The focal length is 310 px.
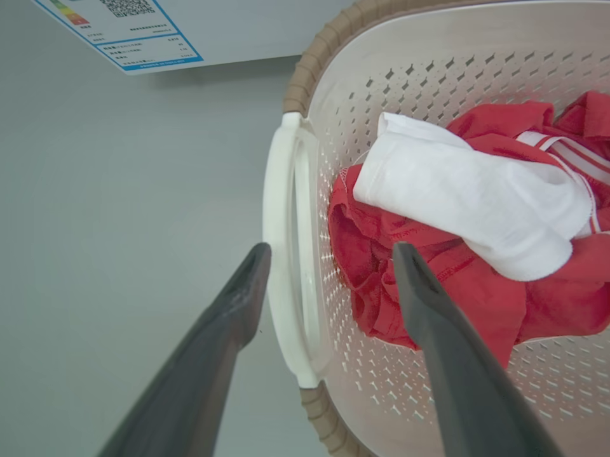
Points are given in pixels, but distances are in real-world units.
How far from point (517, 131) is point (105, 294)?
1.187 ft

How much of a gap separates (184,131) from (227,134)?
0.043 m

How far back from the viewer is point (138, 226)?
30.4 centimetres

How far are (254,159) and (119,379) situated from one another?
0.235m

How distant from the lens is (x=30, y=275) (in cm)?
30.3

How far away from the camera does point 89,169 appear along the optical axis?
0.313m

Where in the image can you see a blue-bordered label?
[126, 32]

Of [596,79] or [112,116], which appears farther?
[112,116]

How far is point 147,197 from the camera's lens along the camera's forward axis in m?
0.306

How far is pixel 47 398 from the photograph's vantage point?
0.280 m

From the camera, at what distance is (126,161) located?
0.310 metres

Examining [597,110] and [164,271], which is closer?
[597,110]

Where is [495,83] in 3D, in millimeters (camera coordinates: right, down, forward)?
(116, -89, 180)

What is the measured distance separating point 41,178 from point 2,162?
4.7 centimetres

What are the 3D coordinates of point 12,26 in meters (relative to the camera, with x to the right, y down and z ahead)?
(-0.306, -0.212, 0.334)

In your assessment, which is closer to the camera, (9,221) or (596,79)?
(596,79)

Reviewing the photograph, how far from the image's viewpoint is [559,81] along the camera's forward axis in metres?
0.177

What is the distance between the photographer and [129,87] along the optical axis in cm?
31.7
